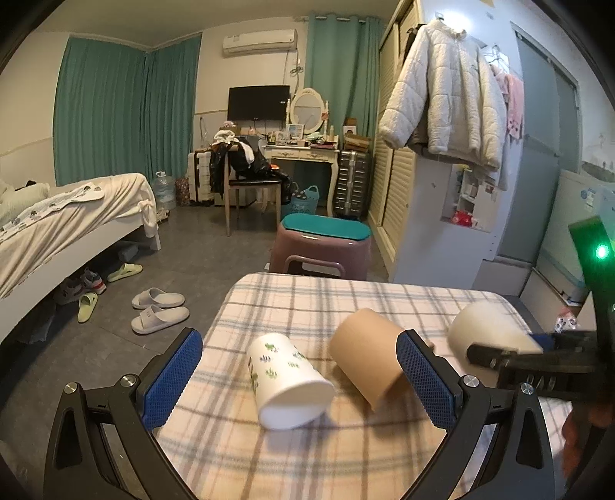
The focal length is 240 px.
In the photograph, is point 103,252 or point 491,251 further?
point 103,252

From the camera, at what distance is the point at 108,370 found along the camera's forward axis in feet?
2.130

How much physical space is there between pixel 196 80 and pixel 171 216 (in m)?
1.879

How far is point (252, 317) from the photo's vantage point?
327 millimetres

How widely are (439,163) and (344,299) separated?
103.0 centimetres

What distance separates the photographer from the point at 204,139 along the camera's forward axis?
2.552 metres

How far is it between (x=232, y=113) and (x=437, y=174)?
2.368 m

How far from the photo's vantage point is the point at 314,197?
6.434ft

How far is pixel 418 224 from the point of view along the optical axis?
3.746ft

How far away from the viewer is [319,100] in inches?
83.05

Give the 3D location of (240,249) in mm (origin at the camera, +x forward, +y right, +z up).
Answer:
(1660, -412, 103)

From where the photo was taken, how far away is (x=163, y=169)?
111.47 inches

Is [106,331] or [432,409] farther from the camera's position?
[106,331]

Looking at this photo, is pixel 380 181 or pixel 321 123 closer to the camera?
pixel 380 181

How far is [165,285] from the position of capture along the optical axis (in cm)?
120.2

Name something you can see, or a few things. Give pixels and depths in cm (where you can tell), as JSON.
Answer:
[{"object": "held white cup", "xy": [488, 331], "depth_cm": 14.8}, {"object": "brown cup", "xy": [369, 354], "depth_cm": 19.8}, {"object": "bed", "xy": [58, 231]}, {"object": "wardrobe", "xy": [423, 192], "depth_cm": 105.8}, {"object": "leaf-print cup", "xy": [286, 377], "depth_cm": 17.4}]

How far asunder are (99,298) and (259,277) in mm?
1246

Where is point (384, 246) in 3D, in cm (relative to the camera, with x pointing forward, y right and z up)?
(160.9, 61.7, 12.0)
